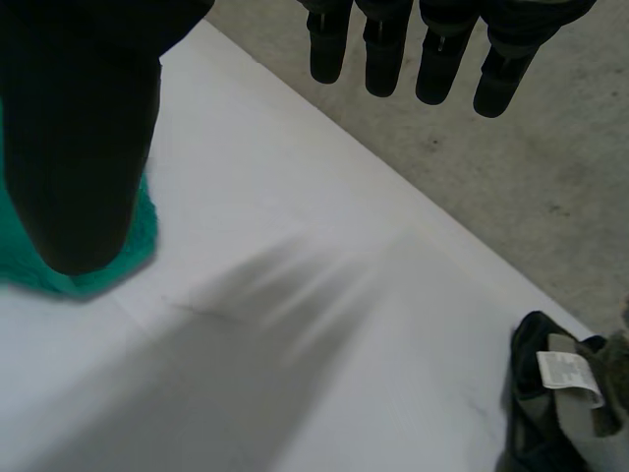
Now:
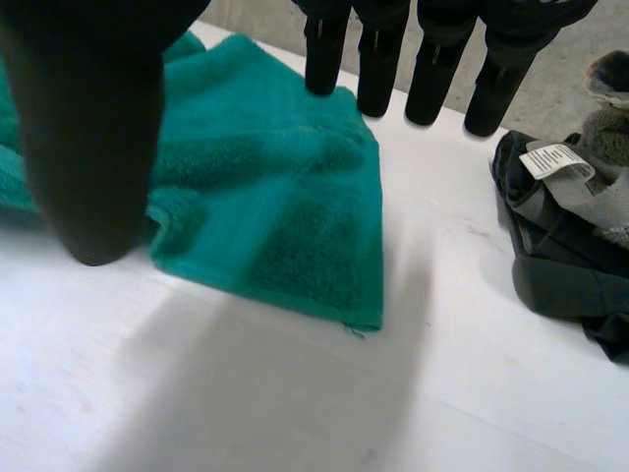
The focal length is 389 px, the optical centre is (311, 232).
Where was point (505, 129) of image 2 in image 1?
[539, 288]
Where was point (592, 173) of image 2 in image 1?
[601, 403]
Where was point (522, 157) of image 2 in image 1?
[539, 354]
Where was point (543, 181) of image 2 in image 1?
[552, 390]
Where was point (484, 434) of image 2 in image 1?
out of view
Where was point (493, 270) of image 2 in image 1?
[478, 458]
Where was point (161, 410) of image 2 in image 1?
out of view
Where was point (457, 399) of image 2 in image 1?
out of view
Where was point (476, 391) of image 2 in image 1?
out of view
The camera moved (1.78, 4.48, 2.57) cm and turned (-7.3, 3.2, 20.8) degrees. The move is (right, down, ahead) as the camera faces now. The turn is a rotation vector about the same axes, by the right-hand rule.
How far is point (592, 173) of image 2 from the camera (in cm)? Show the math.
Same point in image 1: (601, 403)
Lens distortion: small
Without the rotation = (601, 403) rotated by (7.3, -3.2, -20.8) degrees = (591, 242)
Disparity in y = 242 - 173 = 69 px
Pixels from centre = 242 - 232 = 10 px
Depth = (focal length * move down - pixels from centre * move ahead) / disparity = (389 * 4.48 - 10 * 2.57) / 69 = (1742.72 - 25.7) / 69 = 1717.02 / 69 = 24.9 cm
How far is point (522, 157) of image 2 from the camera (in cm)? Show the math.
Same point in image 1: (539, 354)
Lens distortion: small
Without the rotation = (539, 354) rotated by (7.3, -3.2, -20.8) degrees = (526, 220)
Disparity in y = 220 - 157 = 63 px
Pixels from centre = 220 - 232 = -12 px
Depth = (focal length * move down - pixels from centre * move ahead) / disparity = (389 * 4.48 - (-12) * 2.57) / 63 = (1742.72 - (-30.84)) / 63 = 1773.56 / 63 = 28.2 cm
